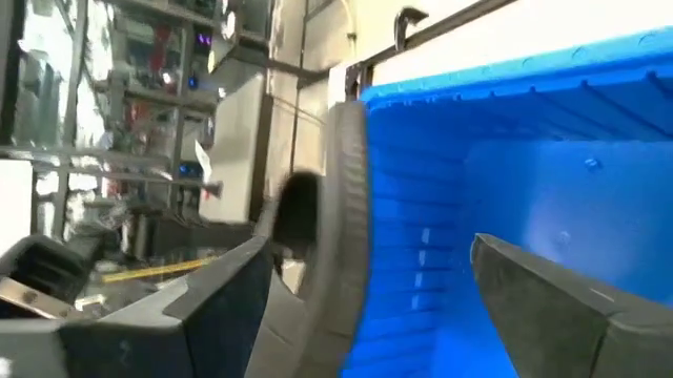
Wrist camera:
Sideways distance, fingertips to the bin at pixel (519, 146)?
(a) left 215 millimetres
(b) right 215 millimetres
b
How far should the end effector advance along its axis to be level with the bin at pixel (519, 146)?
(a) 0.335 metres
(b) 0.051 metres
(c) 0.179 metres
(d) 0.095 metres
a
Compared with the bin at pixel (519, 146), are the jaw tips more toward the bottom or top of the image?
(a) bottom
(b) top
a
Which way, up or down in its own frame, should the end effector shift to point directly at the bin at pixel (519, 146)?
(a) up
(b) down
b
